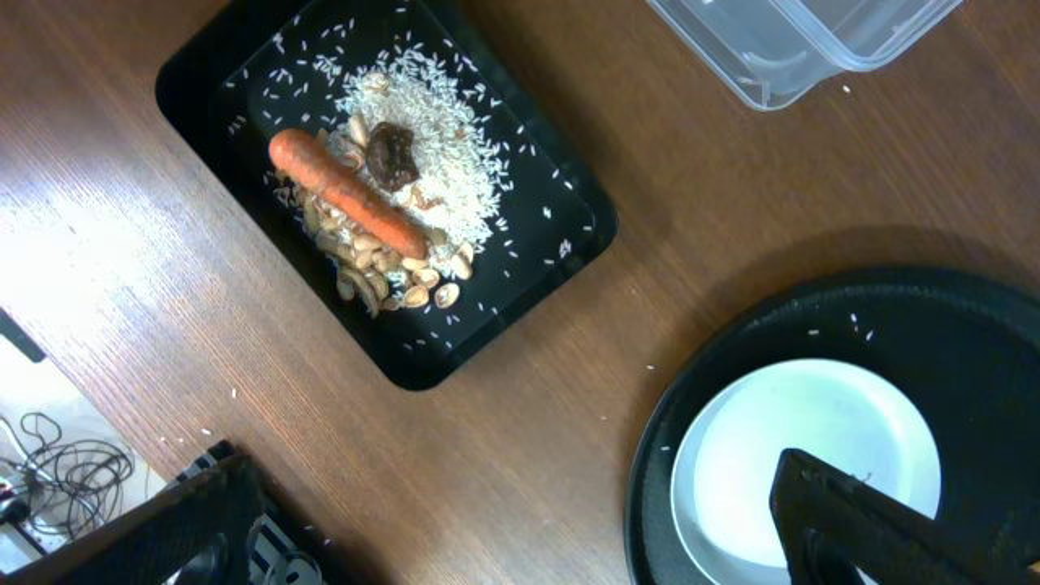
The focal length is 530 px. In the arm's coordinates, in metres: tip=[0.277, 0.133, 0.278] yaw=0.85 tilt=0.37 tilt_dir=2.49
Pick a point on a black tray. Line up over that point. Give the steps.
Black tray: pixel (207, 91)
Going straight down, the gripper lands at: (530, 309)
Error right in the picture: about -0.228 m
Error up in the picture: about 0.149 m
Picture right, in the arm's axes = (cos(yaw), sin(yaw)) = (cos(0.85), sin(0.85)) = (0.660, 0.751)
Picture up, in the arm's axes = (-sin(yaw), cos(yaw)) = (-0.751, 0.660)
Move = error right * picture right + error up * picture up = -0.228 * (0.660, 0.751) + 0.149 * (-0.751, 0.660) = (-0.262, -0.073) m
Target = tip + move = (0.277, 0.133) + (-0.262, -0.073) = (0.015, 0.060) m
Length of the move = sqrt((-0.262)^2 + (-0.073)^2) = 0.272 m
Lined up before the move (within 0.02 m)? 0.272 >= 0.02, so no
